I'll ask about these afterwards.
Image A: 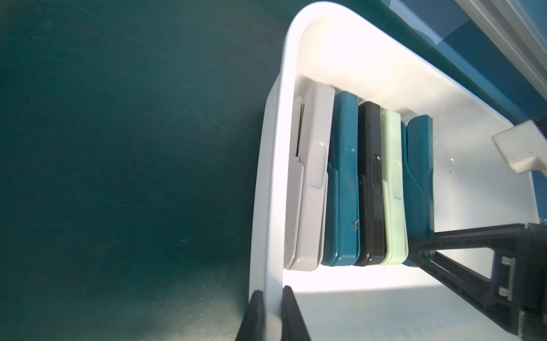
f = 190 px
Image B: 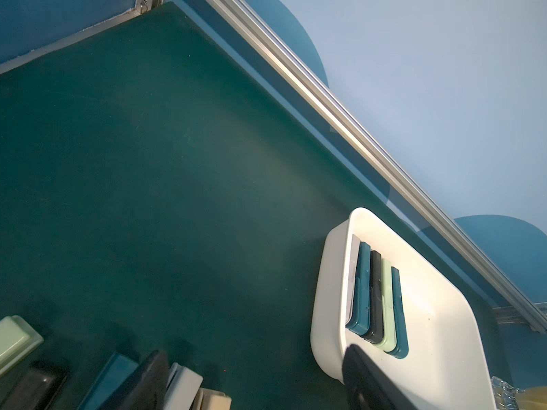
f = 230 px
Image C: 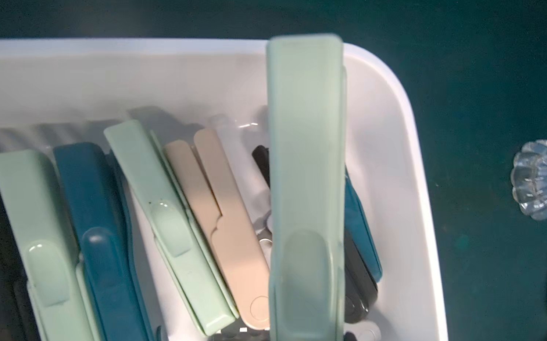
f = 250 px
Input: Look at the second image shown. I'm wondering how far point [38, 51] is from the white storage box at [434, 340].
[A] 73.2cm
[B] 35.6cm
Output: A
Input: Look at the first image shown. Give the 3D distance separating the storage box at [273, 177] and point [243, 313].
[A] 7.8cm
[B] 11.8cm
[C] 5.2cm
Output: B
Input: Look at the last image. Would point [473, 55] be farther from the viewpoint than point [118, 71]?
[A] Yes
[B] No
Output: A
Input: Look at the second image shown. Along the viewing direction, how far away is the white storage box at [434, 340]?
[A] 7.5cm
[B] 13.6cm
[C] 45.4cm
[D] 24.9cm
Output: C
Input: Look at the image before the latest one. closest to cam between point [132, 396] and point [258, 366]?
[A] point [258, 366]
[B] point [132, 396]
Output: B
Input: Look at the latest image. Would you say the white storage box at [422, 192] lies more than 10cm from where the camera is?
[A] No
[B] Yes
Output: B
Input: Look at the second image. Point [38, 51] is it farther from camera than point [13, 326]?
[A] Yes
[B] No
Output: A
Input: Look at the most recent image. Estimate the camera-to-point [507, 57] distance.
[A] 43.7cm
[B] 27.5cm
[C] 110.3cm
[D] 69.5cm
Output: B
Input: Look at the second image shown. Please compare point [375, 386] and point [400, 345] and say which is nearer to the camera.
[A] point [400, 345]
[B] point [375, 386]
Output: B
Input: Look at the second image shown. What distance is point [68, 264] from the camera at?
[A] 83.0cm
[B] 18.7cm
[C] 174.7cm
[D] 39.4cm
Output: B
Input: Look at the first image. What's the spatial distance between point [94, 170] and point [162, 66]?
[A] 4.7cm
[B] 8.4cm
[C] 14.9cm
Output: B
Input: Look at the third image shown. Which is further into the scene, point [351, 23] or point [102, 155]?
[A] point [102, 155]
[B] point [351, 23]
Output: B
